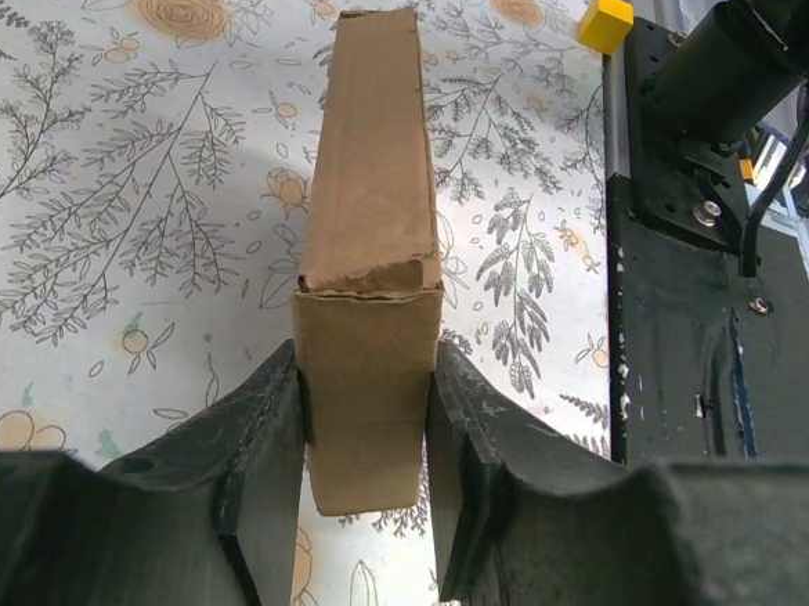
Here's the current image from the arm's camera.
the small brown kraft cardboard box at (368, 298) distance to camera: 10.5cm
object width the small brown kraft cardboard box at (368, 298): 2.4cm
